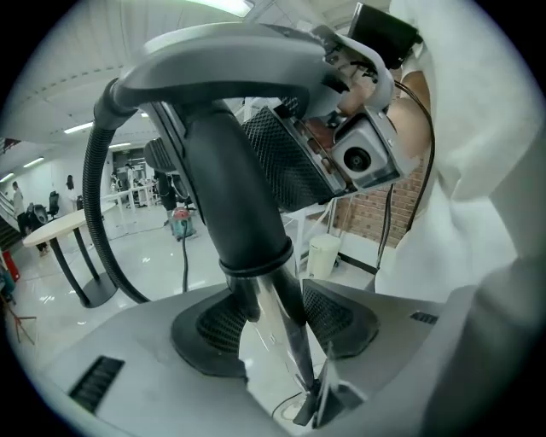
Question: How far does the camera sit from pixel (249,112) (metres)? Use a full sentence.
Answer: Pixel (249,112) is at a depth of 1.36 meters.

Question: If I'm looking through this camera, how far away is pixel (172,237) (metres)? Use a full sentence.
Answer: From the lens, pixel (172,237) is about 1.74 meters away.

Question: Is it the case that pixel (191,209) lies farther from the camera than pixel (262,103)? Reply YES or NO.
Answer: YES

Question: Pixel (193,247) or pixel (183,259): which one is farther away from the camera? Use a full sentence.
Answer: Seen from the camera, of pixel (193,247) and pixel (183,259) the further one is pixel (193,247).

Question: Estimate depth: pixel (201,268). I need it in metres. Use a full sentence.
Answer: The z-distance from the camera to pixel (201,268) is 1.25 meters.

